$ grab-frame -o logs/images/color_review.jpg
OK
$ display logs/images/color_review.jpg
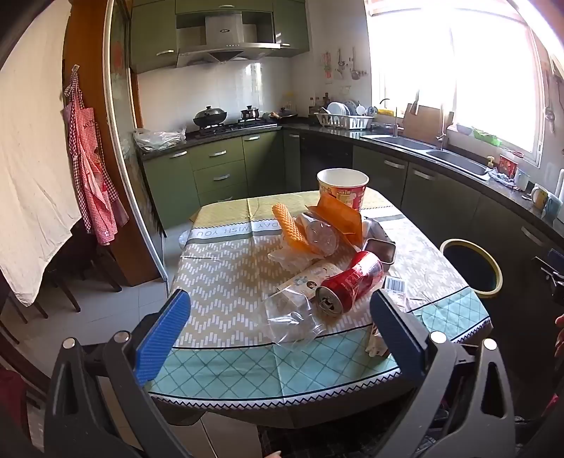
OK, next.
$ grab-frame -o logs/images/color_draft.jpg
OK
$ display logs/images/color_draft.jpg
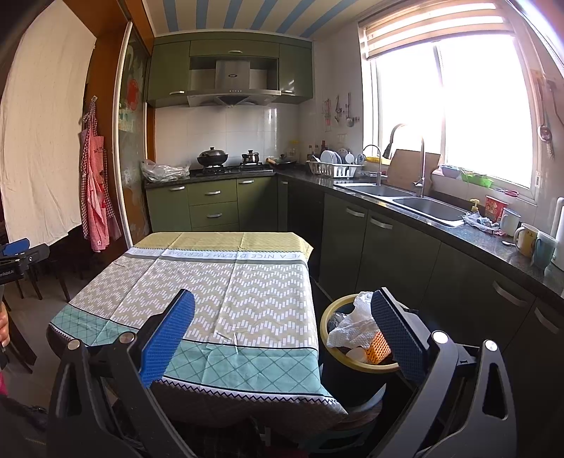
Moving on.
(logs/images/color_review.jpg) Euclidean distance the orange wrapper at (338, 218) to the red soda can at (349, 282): 159 mm
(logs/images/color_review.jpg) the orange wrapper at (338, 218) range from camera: 412 mm
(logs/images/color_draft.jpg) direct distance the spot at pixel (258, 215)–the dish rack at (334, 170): 908 mm
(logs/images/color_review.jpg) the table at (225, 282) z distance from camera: 392 mm
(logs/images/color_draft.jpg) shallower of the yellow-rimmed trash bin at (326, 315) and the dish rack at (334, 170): the yellow-rimmed trash bin
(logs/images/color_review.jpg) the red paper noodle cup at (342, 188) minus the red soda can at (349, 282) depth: 182 mm
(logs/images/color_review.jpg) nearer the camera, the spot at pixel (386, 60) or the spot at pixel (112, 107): the spot at pixel (112, 107)
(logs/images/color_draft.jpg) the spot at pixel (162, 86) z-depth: 1527 mm
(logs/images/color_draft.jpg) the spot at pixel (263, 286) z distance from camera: 470 mm
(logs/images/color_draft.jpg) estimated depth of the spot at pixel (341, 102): 1738 mm
